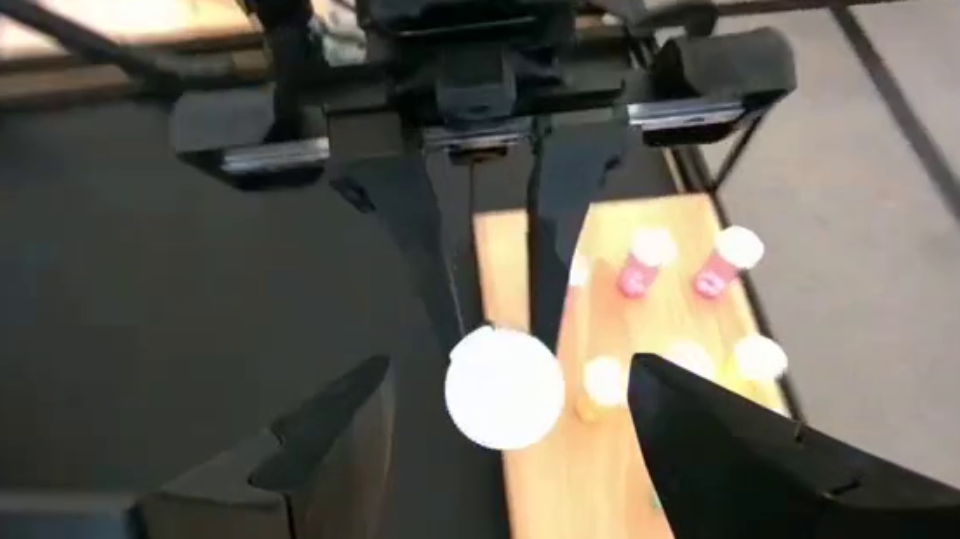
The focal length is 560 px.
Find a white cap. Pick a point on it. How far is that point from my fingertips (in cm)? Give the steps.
Where the fingertips would meet: pixel (510, 375), depth ≈ 10.9 cm
White cap: pixel (506, 386), depth ≈ 14.4 cm
Ahead = object depth - fingertip depth = 14.4 - 10.9 = 3.5 cm
Right of the fingertips ≈ 0.2 cm
Down from the fingertips ≈ 0.9 cm
Straight-line distance = √(ahead² + right² + down²) = √(3.5² + 0.2² + 0.9²) = 3.6 cm
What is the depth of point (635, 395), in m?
0.10
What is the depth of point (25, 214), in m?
0.53
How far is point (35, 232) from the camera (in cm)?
51.9
